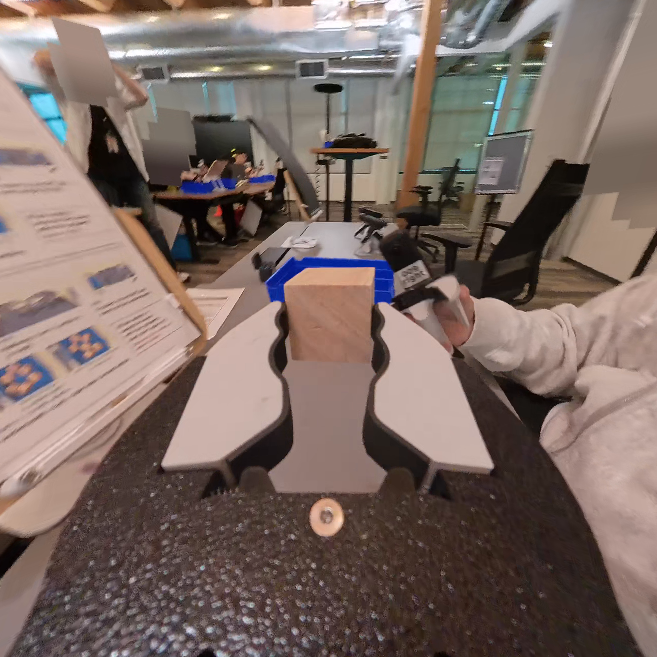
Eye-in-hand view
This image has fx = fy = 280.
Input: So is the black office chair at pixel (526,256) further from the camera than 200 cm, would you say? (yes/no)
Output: No.
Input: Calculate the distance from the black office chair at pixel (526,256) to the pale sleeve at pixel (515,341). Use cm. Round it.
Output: 116 cm.
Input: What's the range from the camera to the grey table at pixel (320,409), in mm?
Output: 435 mm.
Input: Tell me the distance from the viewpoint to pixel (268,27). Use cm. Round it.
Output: 423 cm.
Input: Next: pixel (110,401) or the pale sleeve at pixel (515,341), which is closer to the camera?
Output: Pixel (110,401).
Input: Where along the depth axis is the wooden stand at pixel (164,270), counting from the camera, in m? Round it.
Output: 0.41 m.
